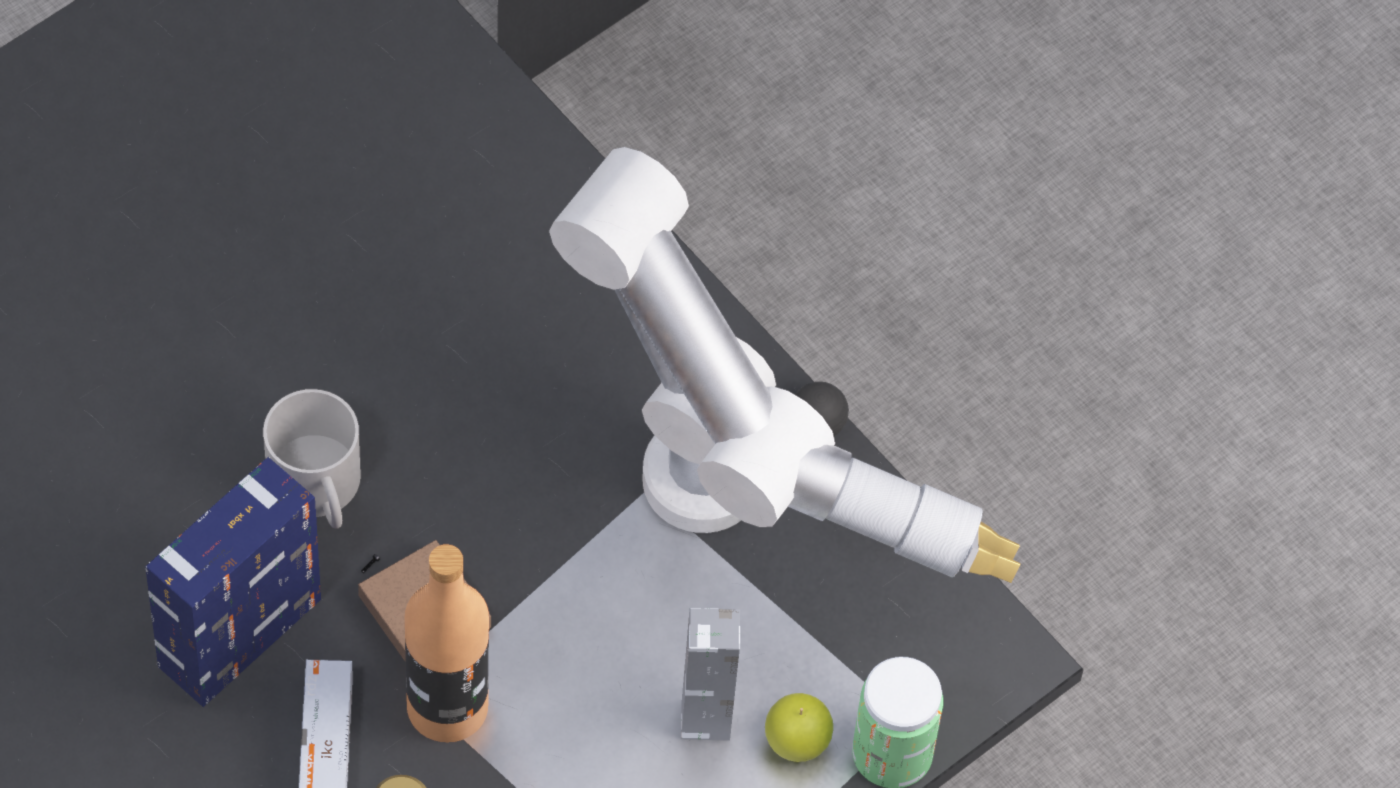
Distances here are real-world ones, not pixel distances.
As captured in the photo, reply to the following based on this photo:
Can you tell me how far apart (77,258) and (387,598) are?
492 millimetres

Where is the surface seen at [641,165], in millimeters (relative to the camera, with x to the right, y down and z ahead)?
(-52, -204, 4459)

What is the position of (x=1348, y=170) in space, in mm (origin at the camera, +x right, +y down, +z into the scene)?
(752, -259, 5798)

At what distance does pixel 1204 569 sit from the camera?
5.540 m

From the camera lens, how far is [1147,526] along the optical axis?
5.563 metres

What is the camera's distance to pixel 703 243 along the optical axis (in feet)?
18.753

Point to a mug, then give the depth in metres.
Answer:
(316, 447), 4.793 metres

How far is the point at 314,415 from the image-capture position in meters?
4.764

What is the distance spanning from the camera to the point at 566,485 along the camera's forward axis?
4.788m

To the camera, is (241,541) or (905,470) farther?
(905,470)

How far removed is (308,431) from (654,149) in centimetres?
108.2

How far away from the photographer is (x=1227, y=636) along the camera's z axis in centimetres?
550.1

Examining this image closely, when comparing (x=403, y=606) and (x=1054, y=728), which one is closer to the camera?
(x=403, y=606)

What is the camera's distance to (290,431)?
4.778 meters

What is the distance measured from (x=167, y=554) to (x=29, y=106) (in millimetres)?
663

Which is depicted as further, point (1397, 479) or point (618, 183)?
point (1397, 479)

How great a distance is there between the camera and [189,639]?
4547 mm

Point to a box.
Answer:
[234, 581]

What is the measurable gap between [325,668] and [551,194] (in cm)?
58.0
